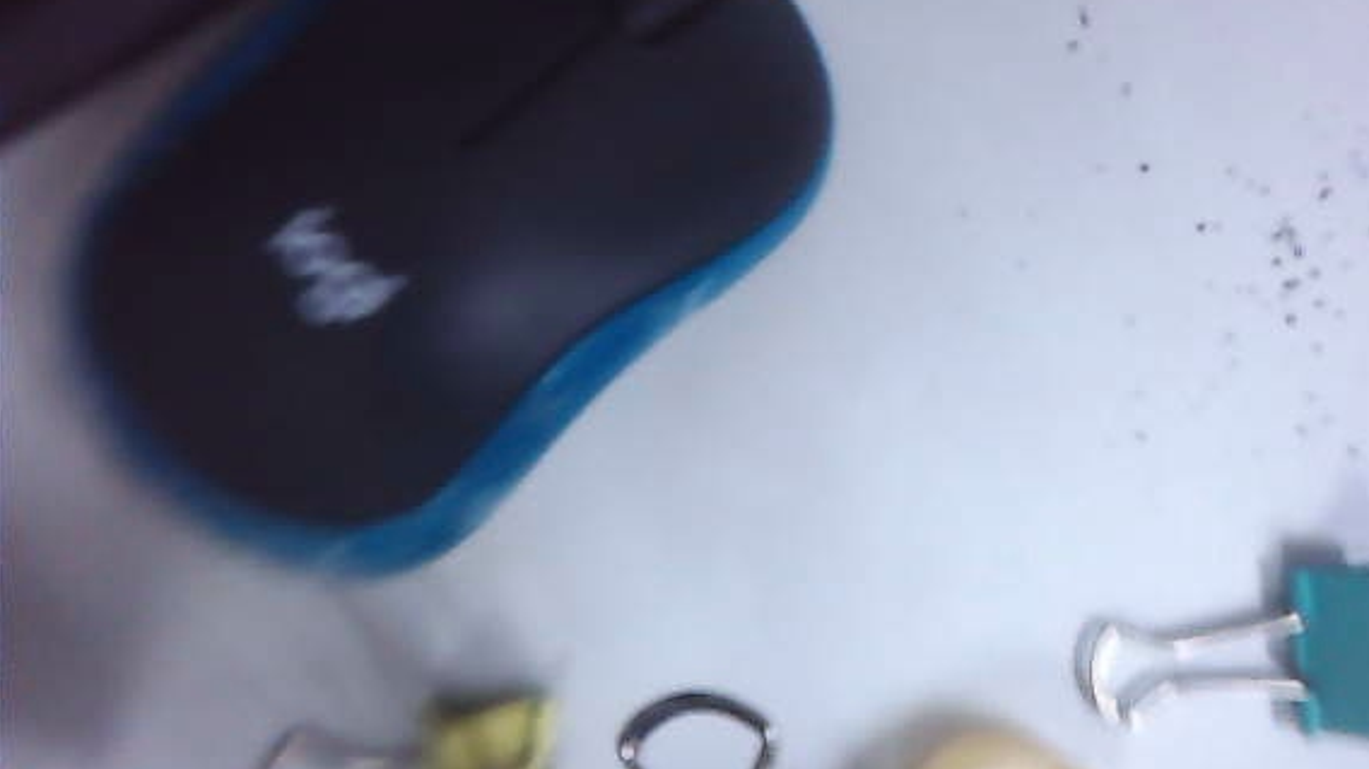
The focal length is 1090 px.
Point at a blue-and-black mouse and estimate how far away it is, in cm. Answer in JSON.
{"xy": [531, 116], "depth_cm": 11.4}
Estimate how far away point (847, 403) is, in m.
0.155
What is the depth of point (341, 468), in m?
0.112
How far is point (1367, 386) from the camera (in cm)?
17.3
